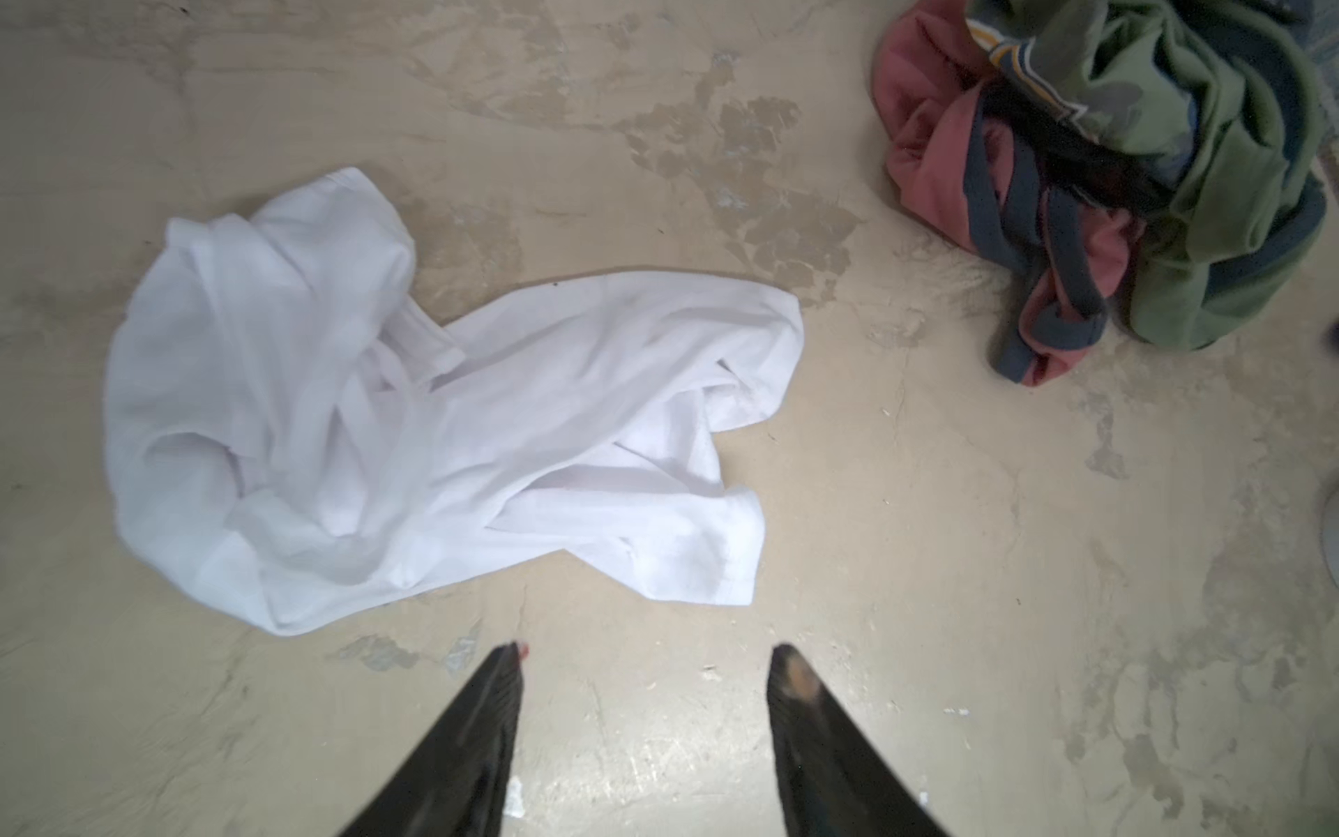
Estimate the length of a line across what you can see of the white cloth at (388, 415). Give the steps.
Actual span ≈ 30.6 cm
Edges: (109, 360), (721, 482)
Apparent span = sqrt((721 - 109)^2 + (482 - 360)^2) = 624 px
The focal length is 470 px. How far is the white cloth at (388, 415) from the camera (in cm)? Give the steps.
Distance from the camera = focal length * actual span / apparent span = 470 * 30.6 / 624 = 23.0 cm
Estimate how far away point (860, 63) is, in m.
0.346
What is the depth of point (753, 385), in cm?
27.1
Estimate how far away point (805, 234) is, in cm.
31.5
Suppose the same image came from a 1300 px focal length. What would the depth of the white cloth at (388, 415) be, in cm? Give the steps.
Distance from the camera = focal length * actual span / apparent span = 1300 * 30.6 / 624 = 63.8 cm
